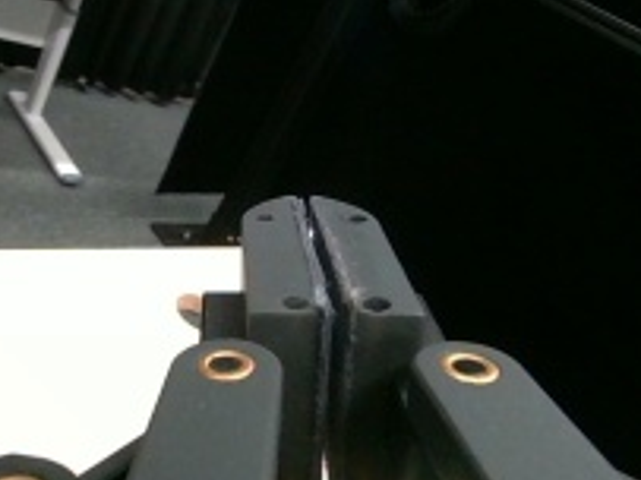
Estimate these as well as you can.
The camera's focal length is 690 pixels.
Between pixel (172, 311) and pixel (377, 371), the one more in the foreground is pixel (377, 371).
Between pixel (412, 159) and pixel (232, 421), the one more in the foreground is pixel (232, 421).
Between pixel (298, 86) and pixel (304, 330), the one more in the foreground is pixel (304, 330).
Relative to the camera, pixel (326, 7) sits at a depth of 1.696 metres.
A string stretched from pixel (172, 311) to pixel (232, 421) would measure 0.501 metres.
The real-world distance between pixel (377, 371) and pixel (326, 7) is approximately 1.721 metres.
